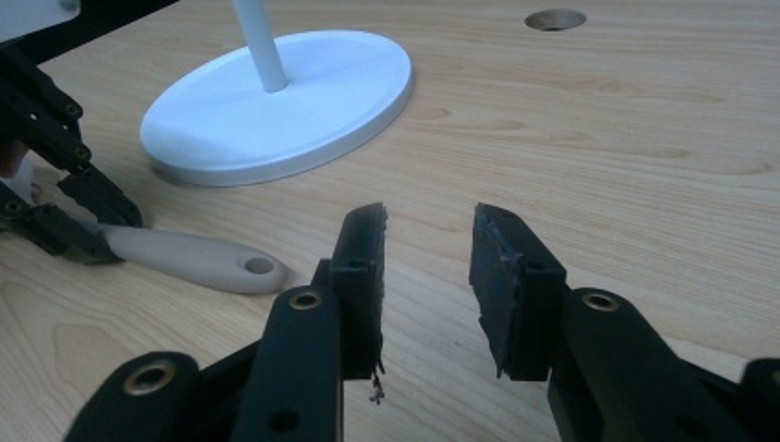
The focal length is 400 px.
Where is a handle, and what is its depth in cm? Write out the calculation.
Location: (225, 266)
Edge pixels: (187, 279), (196, 236)
Span in the image = √((196 − 187)² + (279 − 236)²) = 44 px
True span ≈ 2.1 cm
Depth = focal length × true span ÷ span in the image = 400 × 2.1 ÷ 44 = 19.1 cm
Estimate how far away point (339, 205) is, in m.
0.22
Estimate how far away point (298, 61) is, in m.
0.34
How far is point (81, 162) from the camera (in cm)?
20.1
